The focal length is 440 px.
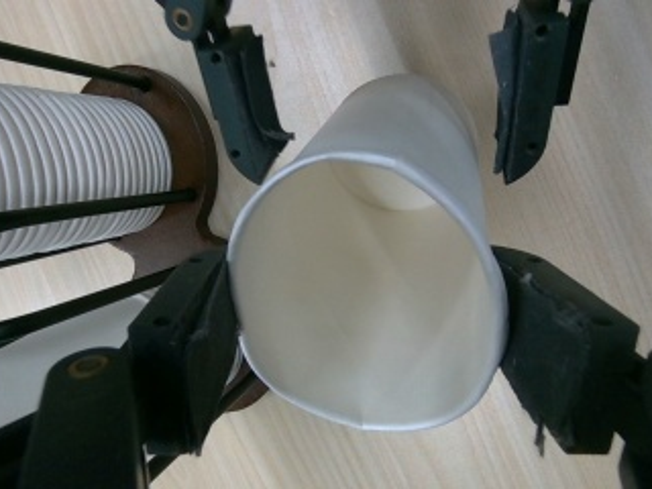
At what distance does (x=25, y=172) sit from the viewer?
0.544 feet

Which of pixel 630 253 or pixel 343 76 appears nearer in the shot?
pixel 630 253

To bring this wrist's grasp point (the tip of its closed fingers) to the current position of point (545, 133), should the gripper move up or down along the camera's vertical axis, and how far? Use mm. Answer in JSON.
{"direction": "up", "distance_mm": 30}

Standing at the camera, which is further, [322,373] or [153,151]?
[153,151]

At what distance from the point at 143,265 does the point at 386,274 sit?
176 millimetres

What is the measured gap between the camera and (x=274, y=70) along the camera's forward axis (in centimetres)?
21.4

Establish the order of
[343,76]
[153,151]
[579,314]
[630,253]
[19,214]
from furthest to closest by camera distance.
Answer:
[153,151] > [343,76] > [630,253] > [19,214] > [579,314]

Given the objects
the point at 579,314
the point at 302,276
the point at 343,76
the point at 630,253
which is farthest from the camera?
the point at 343,76

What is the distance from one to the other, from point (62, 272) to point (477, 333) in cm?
30.7

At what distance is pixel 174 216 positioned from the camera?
0.24 metres

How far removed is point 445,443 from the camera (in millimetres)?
219

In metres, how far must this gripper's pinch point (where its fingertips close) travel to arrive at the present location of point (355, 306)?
0.01

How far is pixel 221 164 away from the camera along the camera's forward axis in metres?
0.24

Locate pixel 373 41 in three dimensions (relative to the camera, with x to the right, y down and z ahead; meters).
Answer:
(0.021, -0.089, 0.194)

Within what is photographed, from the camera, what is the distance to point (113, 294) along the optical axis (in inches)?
7.01

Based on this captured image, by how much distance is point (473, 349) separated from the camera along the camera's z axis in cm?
8.9

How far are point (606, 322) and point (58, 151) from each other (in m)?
0.19

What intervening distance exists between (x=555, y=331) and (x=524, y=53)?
5.0 cm

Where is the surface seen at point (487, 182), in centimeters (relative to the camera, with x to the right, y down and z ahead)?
(7.0, -2.7, 19.3)

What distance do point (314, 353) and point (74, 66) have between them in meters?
0.18

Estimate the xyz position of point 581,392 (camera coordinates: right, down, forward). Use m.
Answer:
(0.039, 0.022, 0.066)

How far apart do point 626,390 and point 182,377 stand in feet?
0.22

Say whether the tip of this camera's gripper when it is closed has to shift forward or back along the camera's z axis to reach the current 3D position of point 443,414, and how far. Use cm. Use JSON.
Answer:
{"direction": "back", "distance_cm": 2.7}

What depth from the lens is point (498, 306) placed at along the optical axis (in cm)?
8.0

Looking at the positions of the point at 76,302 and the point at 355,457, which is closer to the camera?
the point at 76,302

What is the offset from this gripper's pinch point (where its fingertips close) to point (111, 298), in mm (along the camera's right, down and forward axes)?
(-95, 14, 63)

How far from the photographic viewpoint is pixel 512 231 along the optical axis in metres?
0.19
